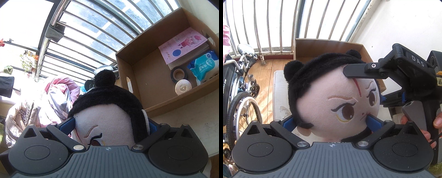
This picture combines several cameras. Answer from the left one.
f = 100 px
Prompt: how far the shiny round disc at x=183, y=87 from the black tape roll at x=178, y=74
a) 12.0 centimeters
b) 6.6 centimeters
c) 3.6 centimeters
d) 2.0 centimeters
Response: b

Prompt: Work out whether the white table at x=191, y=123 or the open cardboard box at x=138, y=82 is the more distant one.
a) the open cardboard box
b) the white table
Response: a

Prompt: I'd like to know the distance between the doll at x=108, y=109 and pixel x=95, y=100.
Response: 1.8 centimeters

